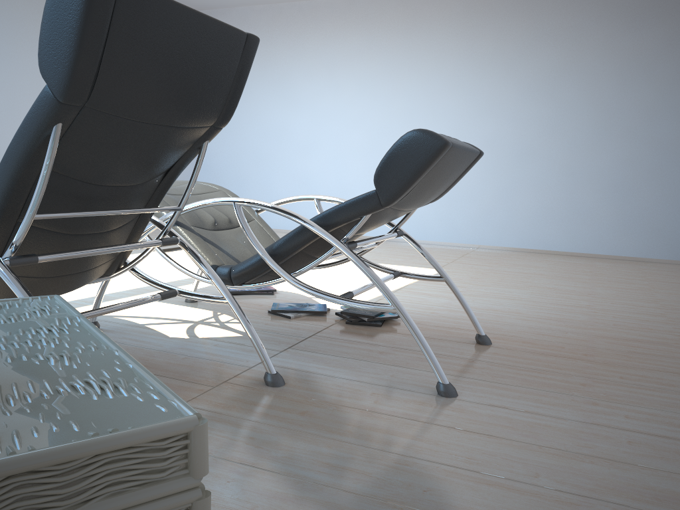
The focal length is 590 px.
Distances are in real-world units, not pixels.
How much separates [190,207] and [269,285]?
1.55ft

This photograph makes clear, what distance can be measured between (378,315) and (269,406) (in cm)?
125

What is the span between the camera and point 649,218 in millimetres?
6127

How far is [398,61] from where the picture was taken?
6997 millimetres

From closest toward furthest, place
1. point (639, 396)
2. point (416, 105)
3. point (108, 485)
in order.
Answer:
point (108, 485)
point (639, 396)
point (416, 105)

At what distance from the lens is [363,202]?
7.27 ft

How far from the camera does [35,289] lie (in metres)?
1.95

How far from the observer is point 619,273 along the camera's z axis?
526 centimetres

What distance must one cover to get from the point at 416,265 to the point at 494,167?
6.81ft

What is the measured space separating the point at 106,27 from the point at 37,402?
1.10 m

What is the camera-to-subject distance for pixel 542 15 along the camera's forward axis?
6.32 m

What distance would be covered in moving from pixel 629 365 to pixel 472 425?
1.09 metres

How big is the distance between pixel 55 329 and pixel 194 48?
110 cm

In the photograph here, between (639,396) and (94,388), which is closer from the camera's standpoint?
(94,388)

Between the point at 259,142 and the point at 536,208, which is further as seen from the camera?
the point at 259,142

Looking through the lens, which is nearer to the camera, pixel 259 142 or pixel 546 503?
pixel 546 503

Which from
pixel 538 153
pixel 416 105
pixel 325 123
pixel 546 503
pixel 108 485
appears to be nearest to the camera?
pixel 108 485

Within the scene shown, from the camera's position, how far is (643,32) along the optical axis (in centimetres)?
597

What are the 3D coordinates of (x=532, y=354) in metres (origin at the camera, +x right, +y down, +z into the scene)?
(0.88, 0.45, 2.68)

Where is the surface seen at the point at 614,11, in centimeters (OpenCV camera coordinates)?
(282, -250, 605)

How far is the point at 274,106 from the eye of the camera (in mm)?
7721

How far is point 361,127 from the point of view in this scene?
7.27 meters

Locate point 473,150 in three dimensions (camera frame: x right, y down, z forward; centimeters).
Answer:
(57, -44, 250)
